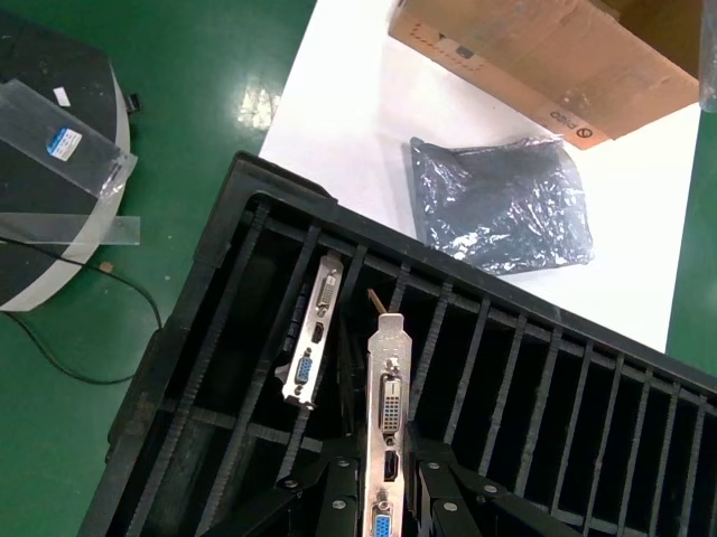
Measured in 3D, the distance from the spot at pixel (524, 299) to the spot at pixel (654, 17) is 475 millimetres.
The camera is separated from the spot at pixel (245, 383) by 338 millimetres.
From the camera's viewpoint, the closer of the spot at pixel (197, 30) and the spot at pixel (611, 190) is the spot at pixel (611, 190).
Measured from the camera, the spot at pixel (78, 49) sits behind the spot at pixel (524, 299) by 459 millimetres.
